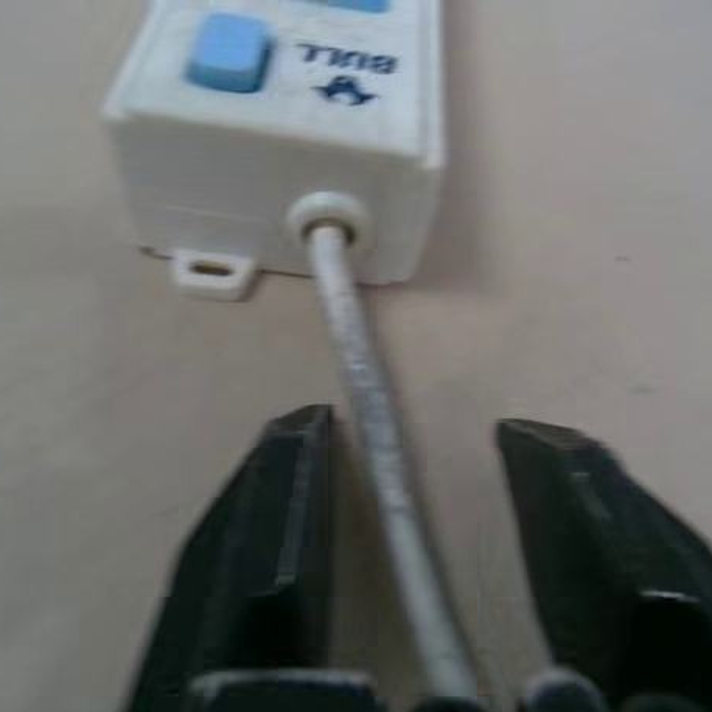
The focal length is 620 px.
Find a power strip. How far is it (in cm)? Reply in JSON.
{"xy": [265, 117], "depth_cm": 10.9}
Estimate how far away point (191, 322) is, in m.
0.125
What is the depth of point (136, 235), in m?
0.126
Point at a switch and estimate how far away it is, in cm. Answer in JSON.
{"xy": [230, 53], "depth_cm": 11.1}
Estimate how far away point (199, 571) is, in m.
0.066
